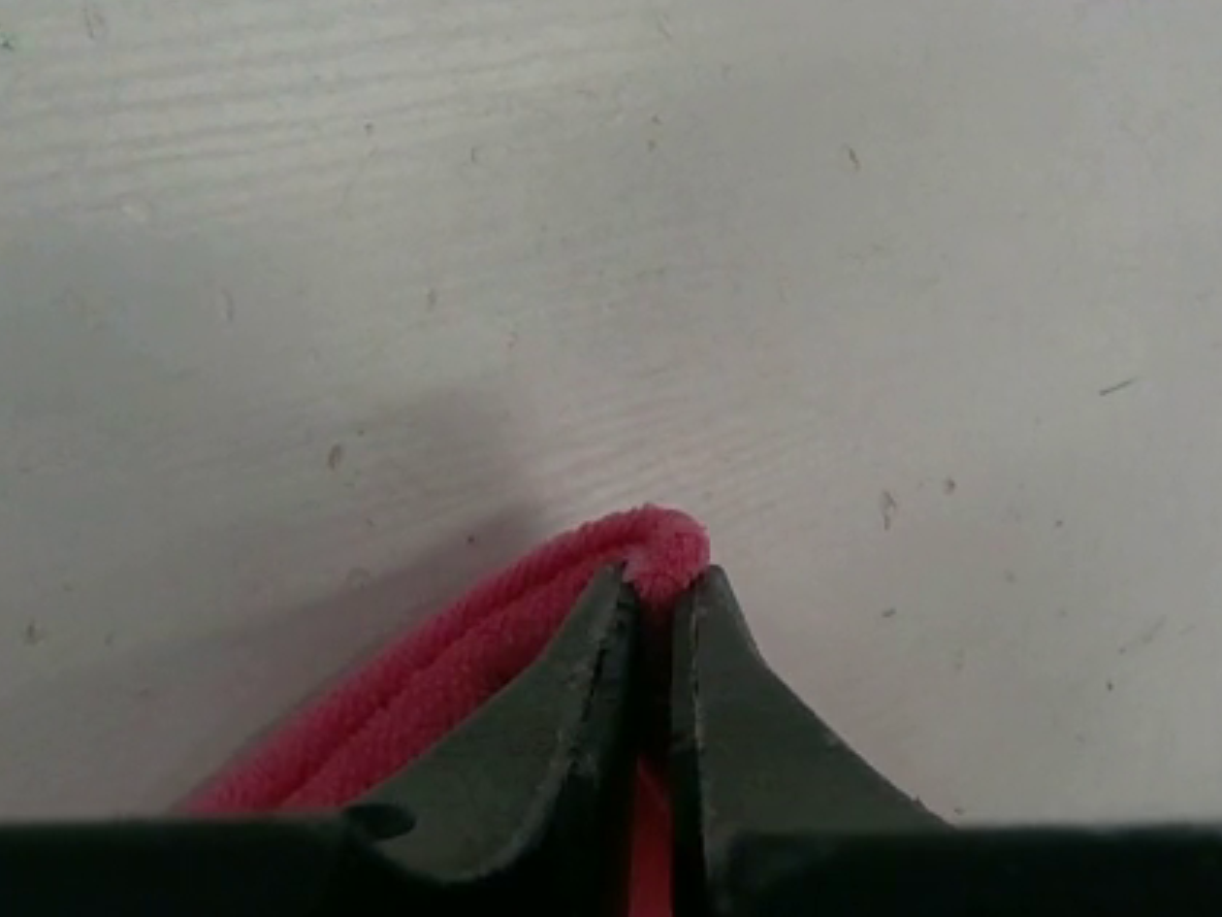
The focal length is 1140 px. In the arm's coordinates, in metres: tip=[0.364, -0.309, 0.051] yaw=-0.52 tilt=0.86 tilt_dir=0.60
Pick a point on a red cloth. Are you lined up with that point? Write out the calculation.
Red cloth: at (434, 673)
Spot straight below the gripper: (565, 522)
Offset right in the image ≈ -0.026 m
Offset up in the image ≈ -0.015 m
Image right, in the arm's axes = (cos(yaw), sin(yaw)) = (cos(-0.52), sin(-0.52)) = (0.868, -0.497)
Image up, in the arm's axes = (-sin(yaw), cos(yaw)) = (0.497, 0.868)
Move = offset right * image right + offset up * image up = -0.026 * (0.868, -0.497) + (-0.015) * (0.497, 0.868) = (-0.030, 0.000) m
Target = tip + move = (0.364, -0.309) + (-0.030, 0.000) = (0.334, -0.309) m
Distance to move = sqrt((-0.030)^2 + 0.000^2) = 0.030 m
Lined up (within 0.02 m)? 0.030 >= 0.02, so no
